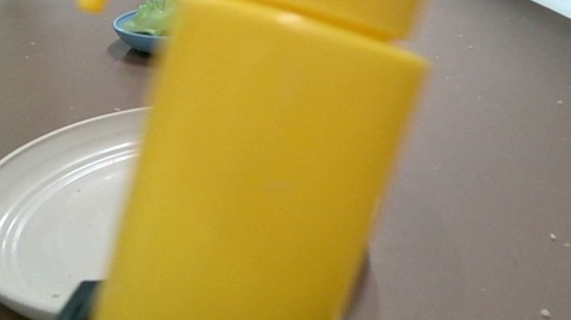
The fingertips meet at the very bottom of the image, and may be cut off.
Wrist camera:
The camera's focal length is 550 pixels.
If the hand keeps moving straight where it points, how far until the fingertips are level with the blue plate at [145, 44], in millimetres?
404 millimetres.
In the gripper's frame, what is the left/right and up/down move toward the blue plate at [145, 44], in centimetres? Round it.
Left: 9 centimetres, then up: 8 centimetres.
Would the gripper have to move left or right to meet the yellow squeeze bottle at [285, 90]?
Right.
